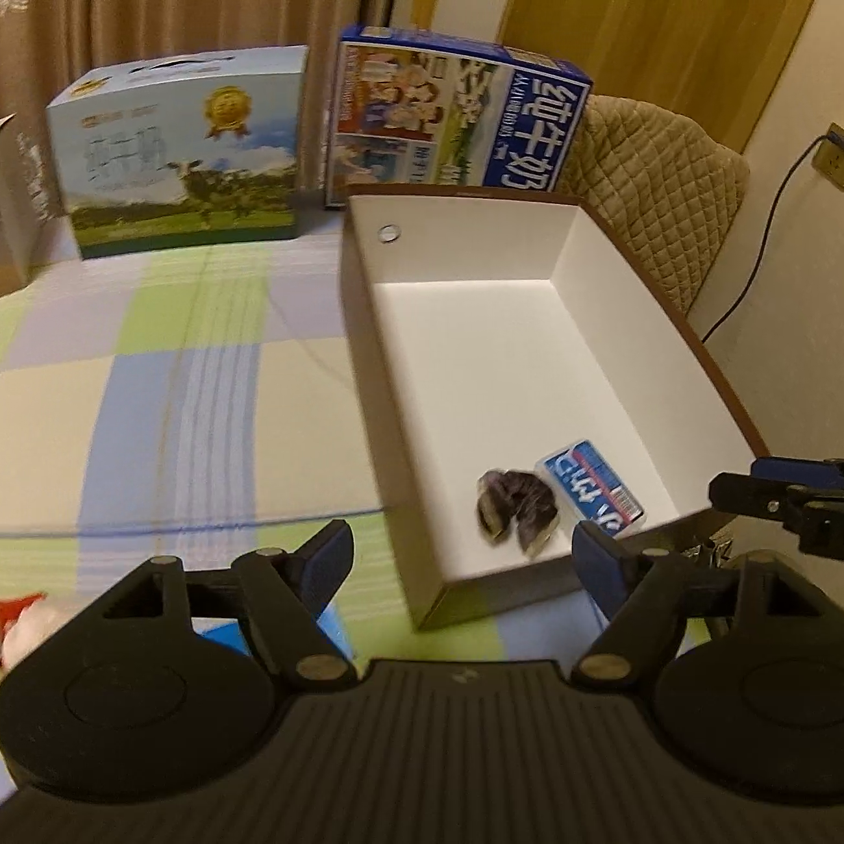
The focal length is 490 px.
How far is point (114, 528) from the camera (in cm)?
27.5
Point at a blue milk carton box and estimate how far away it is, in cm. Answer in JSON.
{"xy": [458, 130], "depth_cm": 47.8}
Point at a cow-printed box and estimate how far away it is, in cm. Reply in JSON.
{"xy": [185, 150], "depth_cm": 36.9}
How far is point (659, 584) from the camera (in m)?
0.09
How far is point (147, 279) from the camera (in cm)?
41.9
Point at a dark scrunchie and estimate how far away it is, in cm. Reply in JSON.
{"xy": [515, 510], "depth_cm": 32.7}
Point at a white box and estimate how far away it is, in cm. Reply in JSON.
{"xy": [607, 363], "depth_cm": 46.6}
